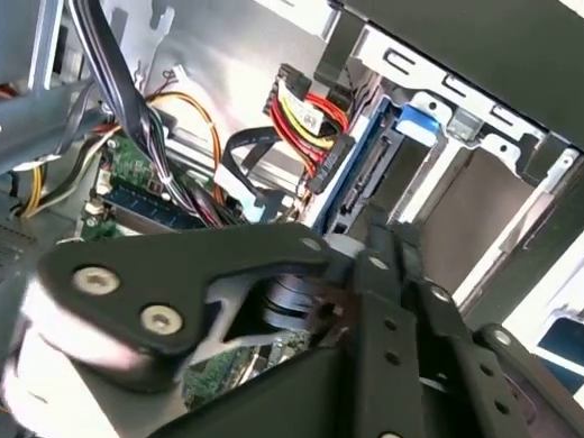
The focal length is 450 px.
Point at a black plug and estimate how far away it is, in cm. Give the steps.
Location: (326, 166)
Endpoints: (312, 192), (349, 135)
Apparent span = √((349 - 312)² + (192 - 135)²) = 68 px
Physical span ≈ 2.5 cm
Distance = focal length · physical span / apparent span = 450 · 2.5 / 68 = 16.5 cm
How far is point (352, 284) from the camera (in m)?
0.112
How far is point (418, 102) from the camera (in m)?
0.178
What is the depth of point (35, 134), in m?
0.237
